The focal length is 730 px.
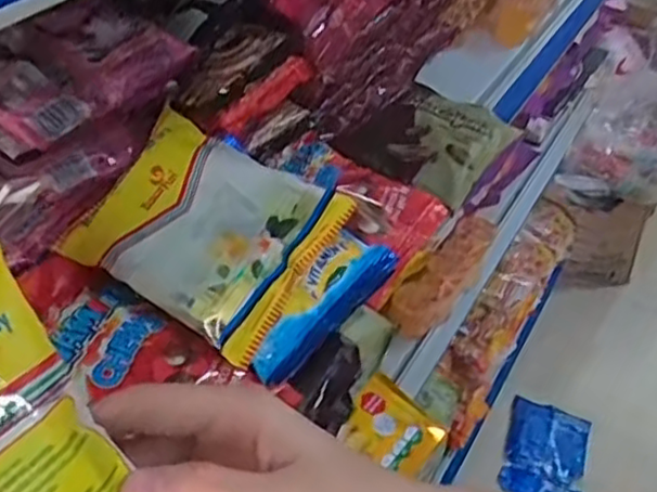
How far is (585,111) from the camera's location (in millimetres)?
1595

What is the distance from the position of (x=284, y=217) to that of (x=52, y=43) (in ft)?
0.61

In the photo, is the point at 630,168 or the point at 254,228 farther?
the point at 630,168

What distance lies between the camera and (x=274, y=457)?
251 mm

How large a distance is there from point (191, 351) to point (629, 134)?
1512 millimetres

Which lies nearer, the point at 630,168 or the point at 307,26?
the point at 307,26

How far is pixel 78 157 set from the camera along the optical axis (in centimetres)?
45.9

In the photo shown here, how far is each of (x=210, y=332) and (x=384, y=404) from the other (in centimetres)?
46.5

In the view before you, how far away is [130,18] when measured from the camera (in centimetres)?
49.0

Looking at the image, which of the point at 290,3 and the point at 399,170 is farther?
the point at 399,170

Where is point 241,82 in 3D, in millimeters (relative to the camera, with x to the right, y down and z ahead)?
(-65, -121, 544)

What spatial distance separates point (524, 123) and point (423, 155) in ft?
2.32

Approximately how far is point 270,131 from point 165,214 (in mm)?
199

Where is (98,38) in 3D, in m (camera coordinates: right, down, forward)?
(-0.152, -0.137, 0.480)

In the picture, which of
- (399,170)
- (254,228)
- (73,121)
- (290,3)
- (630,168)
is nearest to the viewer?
(73,121)

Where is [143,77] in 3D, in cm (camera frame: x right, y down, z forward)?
(-11.9, -10.9, 47.0)

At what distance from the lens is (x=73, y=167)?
452 mm

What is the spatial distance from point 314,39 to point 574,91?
3.275 feet

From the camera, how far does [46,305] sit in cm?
44.3

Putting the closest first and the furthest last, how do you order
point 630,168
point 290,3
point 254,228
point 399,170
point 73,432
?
point 73,432
point 254,228
point 290,3
point 399,170
point 630,168

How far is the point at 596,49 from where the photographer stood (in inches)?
63.23

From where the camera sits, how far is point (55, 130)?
0.42m

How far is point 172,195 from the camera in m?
0.47
